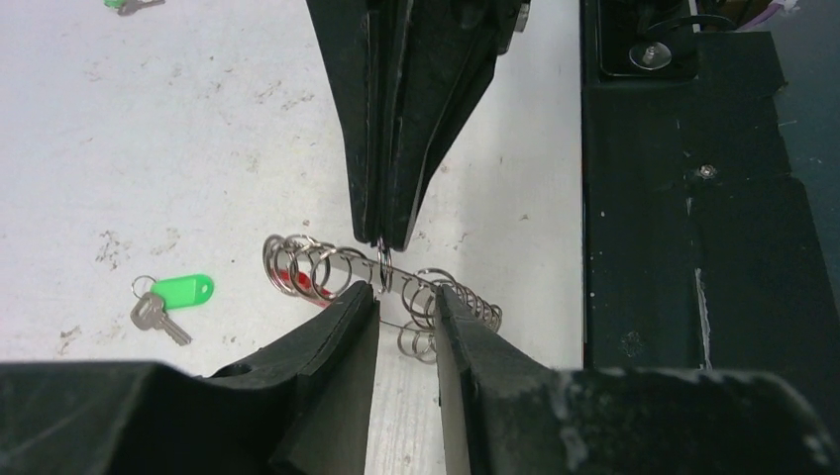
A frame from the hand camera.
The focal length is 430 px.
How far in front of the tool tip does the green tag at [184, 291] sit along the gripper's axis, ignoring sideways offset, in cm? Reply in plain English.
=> 8.1 cm in the pointing direction.
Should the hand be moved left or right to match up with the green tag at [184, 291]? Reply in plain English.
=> Easy: left.
